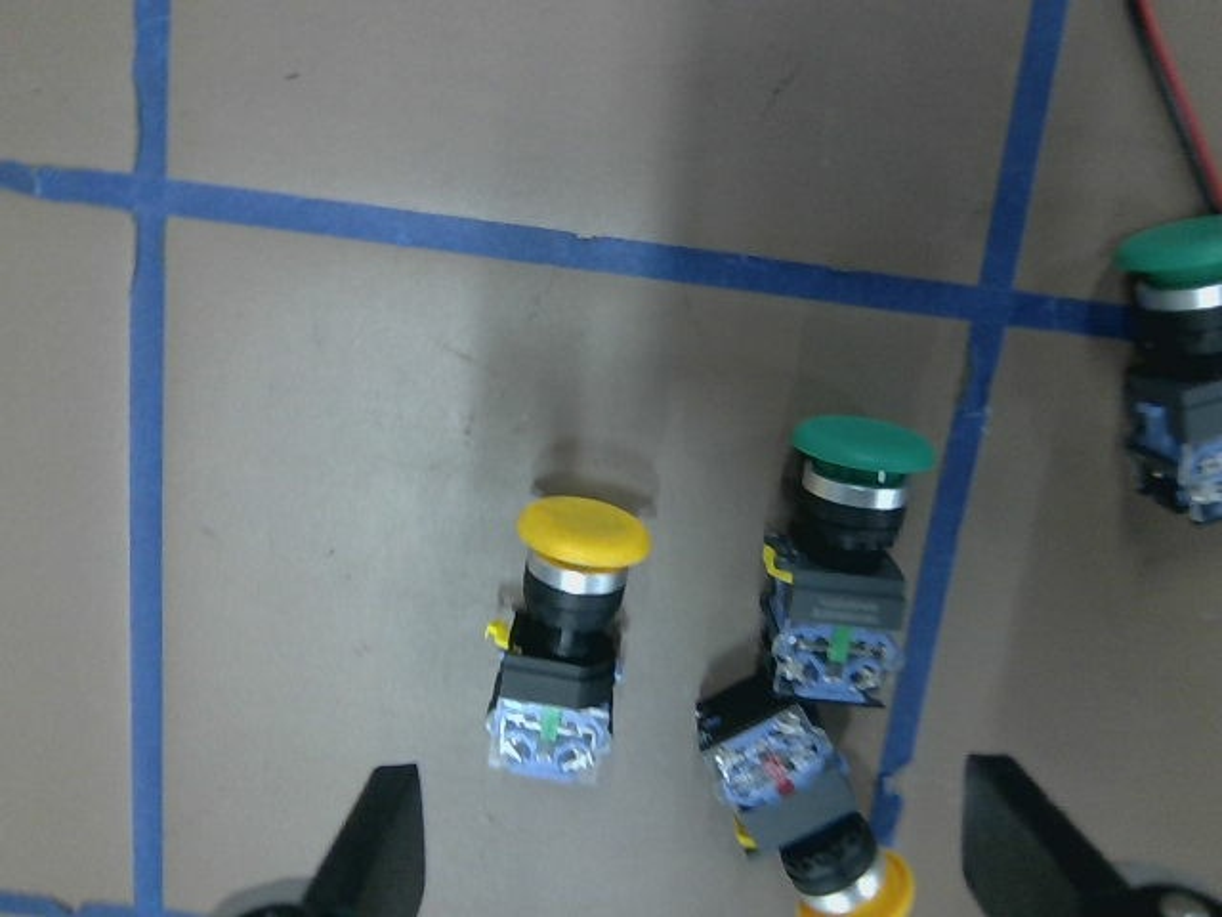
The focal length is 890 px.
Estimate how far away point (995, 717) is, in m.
0.287
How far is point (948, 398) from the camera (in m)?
0.262
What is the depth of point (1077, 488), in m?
0.269
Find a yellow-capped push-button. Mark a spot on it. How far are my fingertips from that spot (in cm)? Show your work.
Where the fingertips would meet: at (684, 779), depth ~ 16.0 cm
Yellow-capped push-button: at (579, 533), depth ~ 24.2 cm
Ahead = object depth - fingertip depth = 24.2 - 16.0 = 8.2 cm
Right of the fingertips ~ -2.2 cm
Down from the fingertips ~ -3.8 cm
Total distance = sqrt(ahead**2 + right**2 + down**2) = sqrt(8.2**2 + (-2.2)**2 + (-3.8)**2) = 9.3 cm
